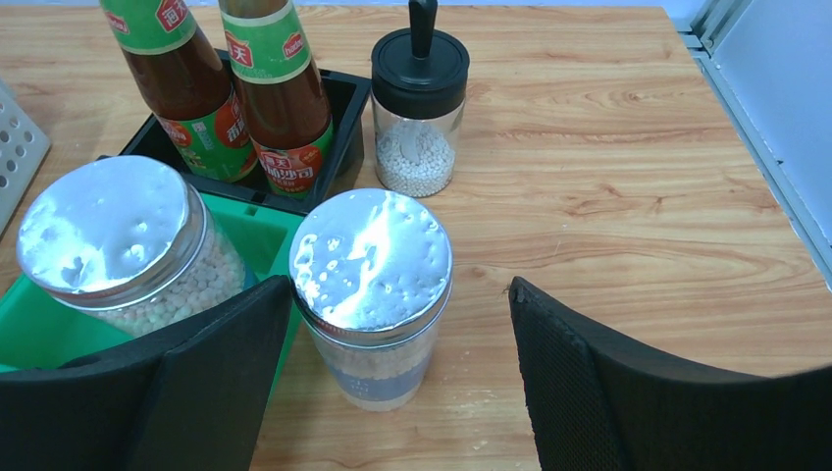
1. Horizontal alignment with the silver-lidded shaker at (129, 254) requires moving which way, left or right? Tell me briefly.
Aligning the TCP with the silver-lidded shaker at (129, 254) requires a shift to the left.
